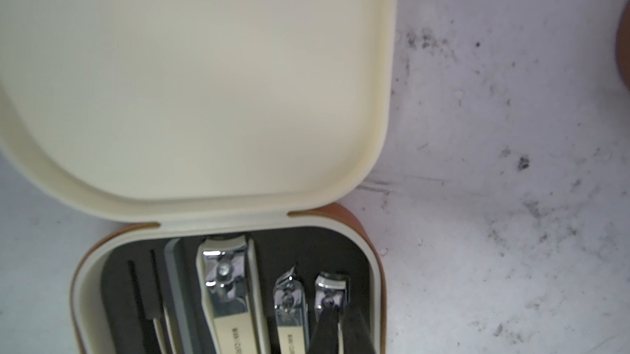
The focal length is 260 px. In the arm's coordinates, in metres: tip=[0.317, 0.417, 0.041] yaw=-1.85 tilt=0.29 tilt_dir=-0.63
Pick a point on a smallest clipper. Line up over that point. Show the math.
Smallest clipper: at (331, 287)
Spot straight below the gripper: (339, 311)
Offset right in the picture ~ -0.003 m
Offset up in the picture ~ 0.010 m
Picture right, in the arm's axes = (cos(yaw), sin(yaw)) = (cos(-1.85), sin(-1.85)) = (-0.276, -0.961)
Picture up, in the arm's axes = (-sin(yaw), cos(yaw)) = (0.961, -0.276)
Move = offset right * picture right + offset up * picture up = -0.003 * (-0.276, -0.961) + 0.010 * (0.961, -0.276) = (0.010, 0.000) m
New position = tip + move = (0.317, 0.417) + (0.010, 0.000) = (0.327, 0.417) m
Length of the move = sqrt(0.010**2 + 0.000**2) = 0.010 m
Lined up before the move (within 0.02 m)? 0.010 < 0.02, so yes
